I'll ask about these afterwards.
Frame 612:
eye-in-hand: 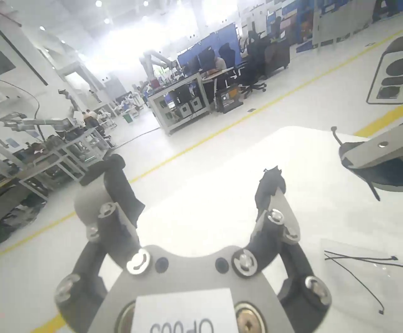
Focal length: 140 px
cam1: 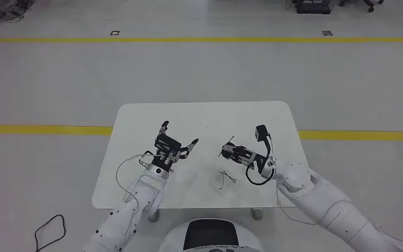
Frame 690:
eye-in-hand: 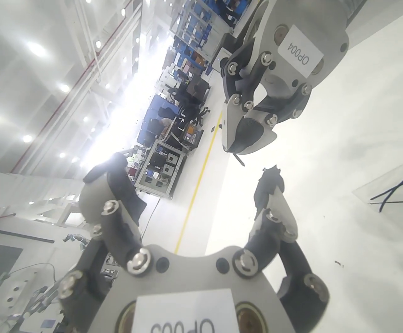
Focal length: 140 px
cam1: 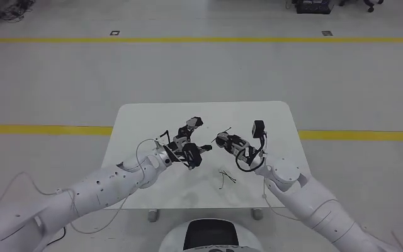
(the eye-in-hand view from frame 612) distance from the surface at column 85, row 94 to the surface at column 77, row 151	10 feet
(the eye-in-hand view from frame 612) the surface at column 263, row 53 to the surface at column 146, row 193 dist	13 feet
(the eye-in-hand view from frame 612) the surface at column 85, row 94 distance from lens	17 feet
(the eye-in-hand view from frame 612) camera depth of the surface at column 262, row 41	11 feet
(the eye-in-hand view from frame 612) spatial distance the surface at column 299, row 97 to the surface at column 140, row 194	9 feet
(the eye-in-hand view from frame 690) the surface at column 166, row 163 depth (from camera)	11 feet
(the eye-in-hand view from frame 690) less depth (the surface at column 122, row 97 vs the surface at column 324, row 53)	The surface at column 324, row 53
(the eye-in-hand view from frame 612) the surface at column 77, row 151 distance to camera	12 feet
